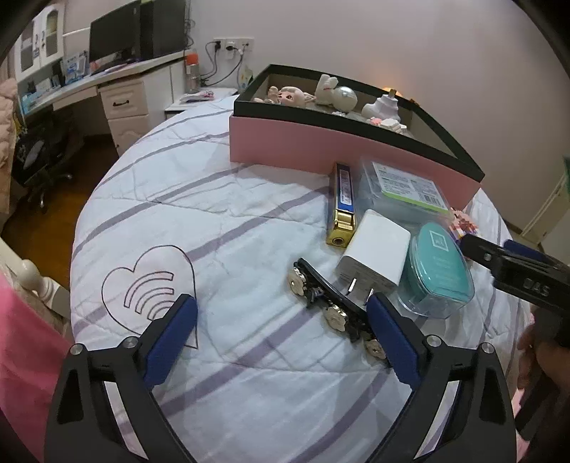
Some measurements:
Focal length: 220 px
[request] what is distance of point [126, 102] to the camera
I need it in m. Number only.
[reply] 0.699
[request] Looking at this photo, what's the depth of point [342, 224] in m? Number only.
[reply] 0.137
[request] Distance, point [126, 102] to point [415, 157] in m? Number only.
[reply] 1.142
